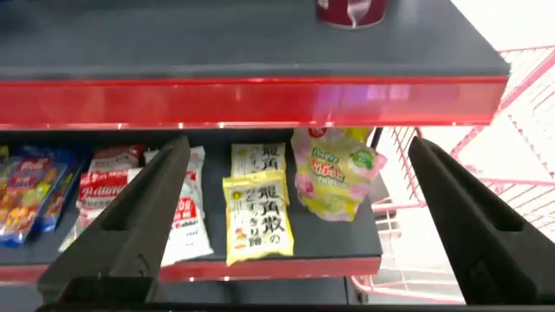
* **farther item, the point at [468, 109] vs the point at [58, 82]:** The point at [468, 109].
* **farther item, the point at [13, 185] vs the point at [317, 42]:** The point at [13, 185].
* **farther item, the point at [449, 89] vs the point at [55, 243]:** The point at [55, 243].
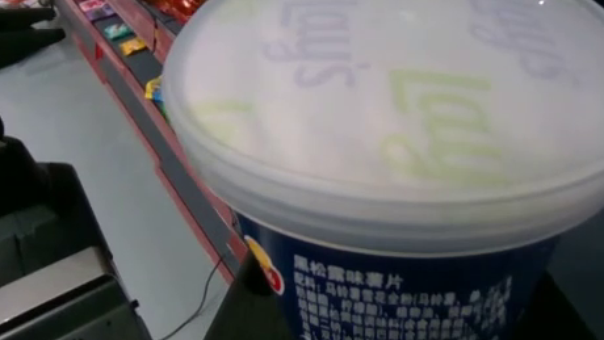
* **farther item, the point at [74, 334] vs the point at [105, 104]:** The point at [105, 104].
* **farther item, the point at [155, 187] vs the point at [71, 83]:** The point at [71, 83].
